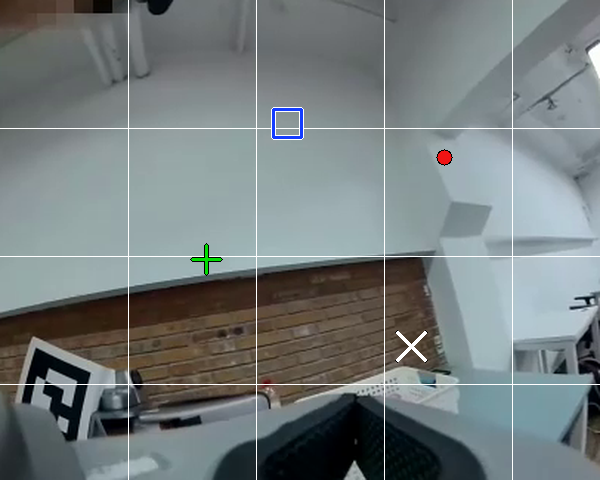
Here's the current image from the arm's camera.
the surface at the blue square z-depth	49.1 inches
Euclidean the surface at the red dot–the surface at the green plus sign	51.9 inches
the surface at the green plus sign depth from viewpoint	34.5 inches
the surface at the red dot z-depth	43.8 inches
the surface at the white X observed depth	38.9 inches
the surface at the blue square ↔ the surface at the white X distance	55.2 inches
